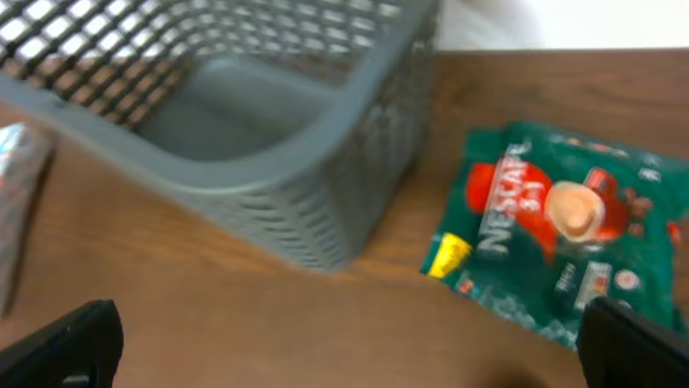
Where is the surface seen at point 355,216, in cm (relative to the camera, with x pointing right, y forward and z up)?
(1.0, 35.7, -2.0)

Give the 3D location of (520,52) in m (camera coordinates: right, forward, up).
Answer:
(0.249, 0.573, 0.200)

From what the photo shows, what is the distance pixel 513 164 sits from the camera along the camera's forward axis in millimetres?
412

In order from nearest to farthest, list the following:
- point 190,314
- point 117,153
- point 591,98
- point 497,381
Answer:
point 117,153 < point 497,381 < point 190,314 < point 591,98

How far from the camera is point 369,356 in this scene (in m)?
0.407

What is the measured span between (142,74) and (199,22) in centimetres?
10.4

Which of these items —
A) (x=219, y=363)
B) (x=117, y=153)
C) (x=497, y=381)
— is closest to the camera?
(x=117, y=153)

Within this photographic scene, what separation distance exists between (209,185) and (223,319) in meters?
0.303

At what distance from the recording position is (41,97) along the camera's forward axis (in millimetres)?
249

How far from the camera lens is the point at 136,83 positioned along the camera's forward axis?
540mm

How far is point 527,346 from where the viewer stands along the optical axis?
0.387m

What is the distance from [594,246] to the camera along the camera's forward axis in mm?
361

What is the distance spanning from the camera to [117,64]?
511 mm

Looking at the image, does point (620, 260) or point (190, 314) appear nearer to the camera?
point (620, 260)

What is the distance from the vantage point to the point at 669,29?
51.0cm

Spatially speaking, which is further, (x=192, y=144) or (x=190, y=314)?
(x=192, y=144)

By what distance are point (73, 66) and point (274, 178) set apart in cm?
41.9

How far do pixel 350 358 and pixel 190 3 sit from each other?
47.9 centimetres

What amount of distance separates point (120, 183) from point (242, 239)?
213 millimetres

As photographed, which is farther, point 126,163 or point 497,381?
point 497,381

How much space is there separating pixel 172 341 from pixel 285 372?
132 millimetres

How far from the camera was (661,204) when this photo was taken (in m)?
0.348

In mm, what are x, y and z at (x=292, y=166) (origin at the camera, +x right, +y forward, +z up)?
(-24, 190, 13)
